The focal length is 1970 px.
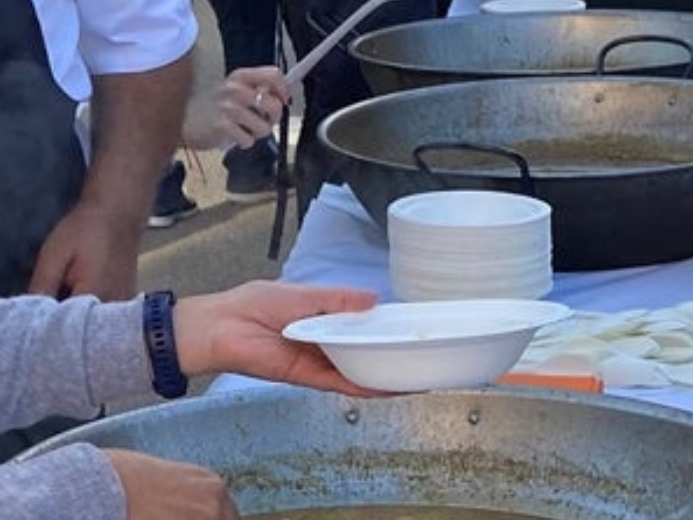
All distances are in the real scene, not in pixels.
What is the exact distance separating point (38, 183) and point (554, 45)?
0.97 metres

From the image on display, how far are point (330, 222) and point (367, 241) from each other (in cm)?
8

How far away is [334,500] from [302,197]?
177cm

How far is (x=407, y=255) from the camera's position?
1846 mm

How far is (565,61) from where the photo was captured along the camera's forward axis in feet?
8.87

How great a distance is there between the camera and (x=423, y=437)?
150cm

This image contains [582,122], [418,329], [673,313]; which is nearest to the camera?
[418,329]

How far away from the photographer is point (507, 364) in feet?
4.23

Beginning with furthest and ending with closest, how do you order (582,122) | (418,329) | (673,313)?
(582,122), (673,313), (418,329)

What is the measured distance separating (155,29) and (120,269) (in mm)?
261

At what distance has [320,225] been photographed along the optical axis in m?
2.31

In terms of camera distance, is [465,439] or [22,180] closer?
[465,439]

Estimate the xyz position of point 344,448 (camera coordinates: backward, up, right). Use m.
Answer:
(-1.50, -0.14, 0.00)

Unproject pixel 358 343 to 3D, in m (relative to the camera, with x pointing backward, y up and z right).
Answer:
(-1.24, -0.05, 0.01)

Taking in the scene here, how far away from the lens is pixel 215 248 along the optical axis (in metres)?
4.74

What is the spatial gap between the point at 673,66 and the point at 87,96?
0.75 m

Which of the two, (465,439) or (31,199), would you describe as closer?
(465,439)

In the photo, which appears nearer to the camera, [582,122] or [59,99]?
[59,99]

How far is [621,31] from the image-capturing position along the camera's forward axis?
2.72 metres

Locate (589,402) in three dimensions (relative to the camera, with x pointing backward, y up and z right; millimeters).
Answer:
(-1446, -103, 176)

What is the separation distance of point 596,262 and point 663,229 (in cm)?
8

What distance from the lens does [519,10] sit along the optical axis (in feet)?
9.45

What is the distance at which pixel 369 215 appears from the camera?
86.4 inches
